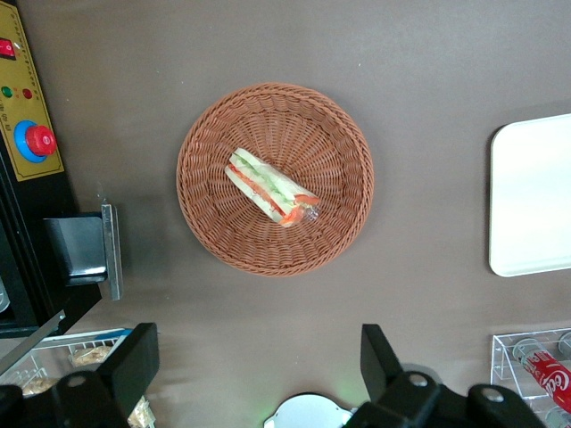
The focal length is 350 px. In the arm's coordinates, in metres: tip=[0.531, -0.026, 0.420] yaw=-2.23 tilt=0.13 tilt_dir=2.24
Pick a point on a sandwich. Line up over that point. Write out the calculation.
Sandwich: at (270, 189)
Spot straight below the gripper: (284, 191)
Error right in the image ≈ -0.018 m
Error up in the image ≈ 0.001 m
Image right, in the arm's axes = (cos(yaw), sin(yaw)) = (cos(-2.23), sin(-2.23)) = (-0.612, -0.790)
Image up, in the arm's axes = (-sin(yaw), cos(yaw)) = (0.790, -0.612)
Move = error right · image right + error up · image up = -0.018 · (-0.612, -0.790) + 0.001 · (0.790, -0.612) = (0.012, 0.014) m
Target = tip + move = (0.531, -0.026) + (0.012, 0.014) = (0.543, -0.012) m
Distance to move = √(0.012² + 0.014²) = 0.018 m
Lined up before moving (within 0.02 m)? 0.018 < 0.02, so yes
